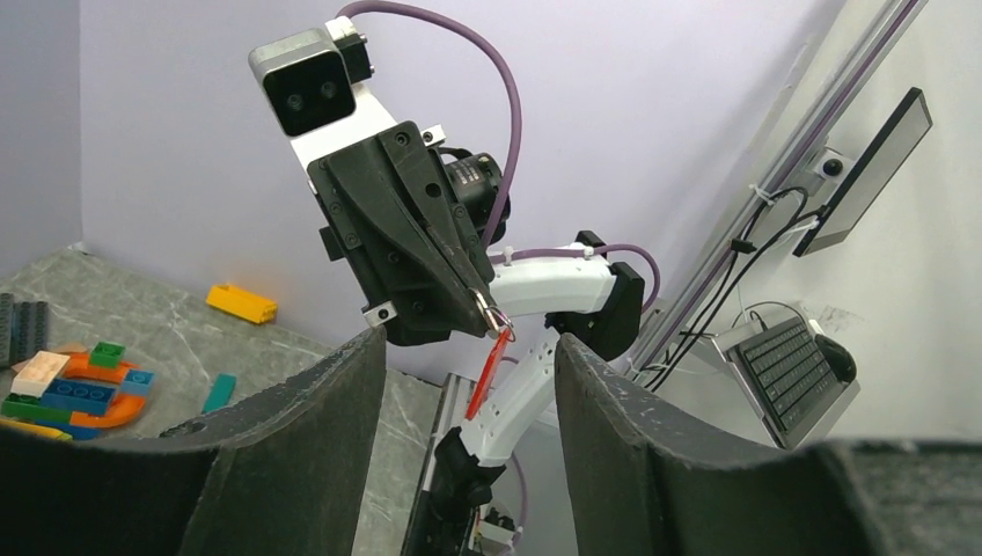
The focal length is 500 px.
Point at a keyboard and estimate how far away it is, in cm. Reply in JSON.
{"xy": [782, 359], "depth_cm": 74.8}
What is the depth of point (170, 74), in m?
0.749
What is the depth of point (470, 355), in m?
0.949
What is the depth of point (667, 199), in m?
0.816
